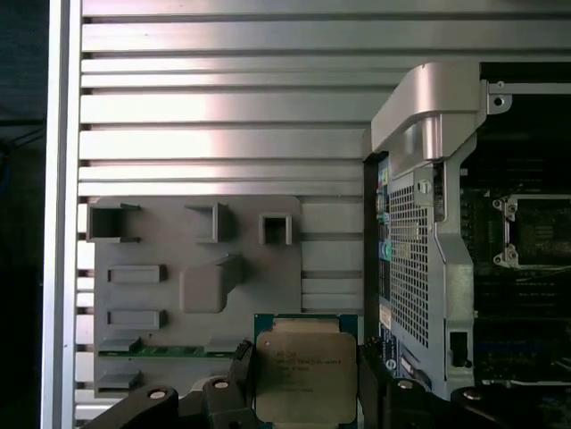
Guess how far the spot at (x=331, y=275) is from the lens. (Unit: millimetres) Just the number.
373
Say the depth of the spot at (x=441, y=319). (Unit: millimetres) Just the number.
207
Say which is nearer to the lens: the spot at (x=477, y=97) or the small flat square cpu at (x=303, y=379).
small flat square cpu at (x=303, y=379)
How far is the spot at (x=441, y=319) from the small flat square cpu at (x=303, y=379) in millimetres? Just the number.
103
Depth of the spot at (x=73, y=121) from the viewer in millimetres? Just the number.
383
